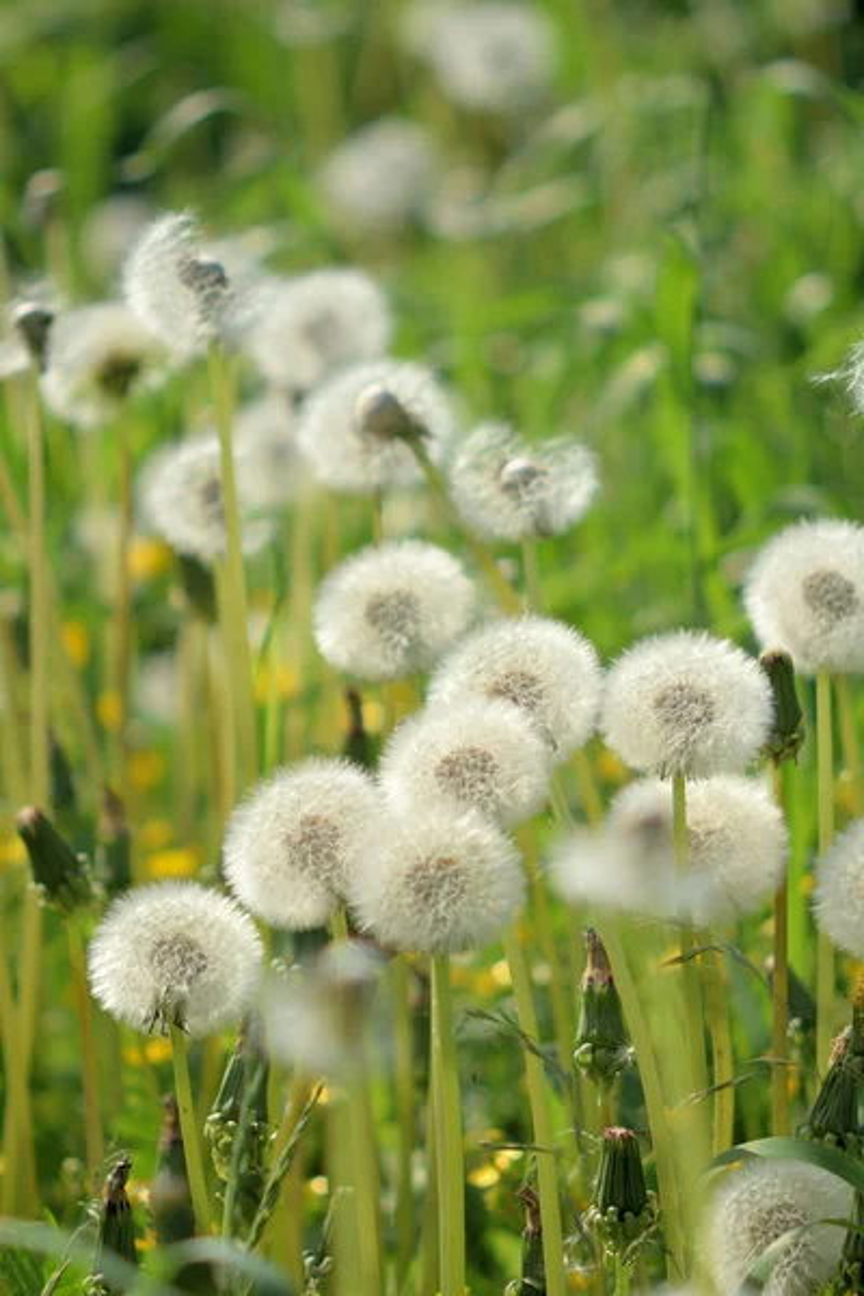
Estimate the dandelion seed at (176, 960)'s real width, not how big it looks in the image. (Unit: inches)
~1.8 inches
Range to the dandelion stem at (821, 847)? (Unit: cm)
~76.0 centimeters
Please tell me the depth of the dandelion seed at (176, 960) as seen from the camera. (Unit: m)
~0.707 meters
